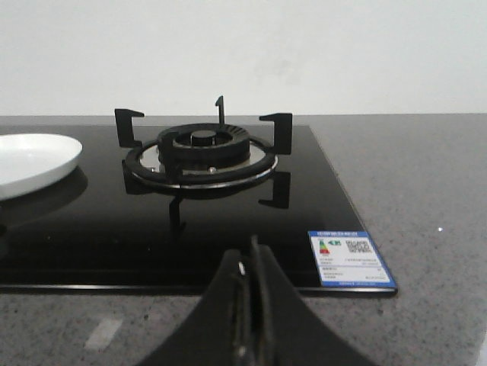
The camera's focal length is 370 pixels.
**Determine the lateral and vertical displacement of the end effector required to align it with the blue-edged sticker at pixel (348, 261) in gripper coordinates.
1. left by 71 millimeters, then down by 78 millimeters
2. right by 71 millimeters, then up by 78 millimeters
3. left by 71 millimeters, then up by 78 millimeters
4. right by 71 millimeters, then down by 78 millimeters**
4

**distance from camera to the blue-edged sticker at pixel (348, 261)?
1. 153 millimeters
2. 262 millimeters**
2

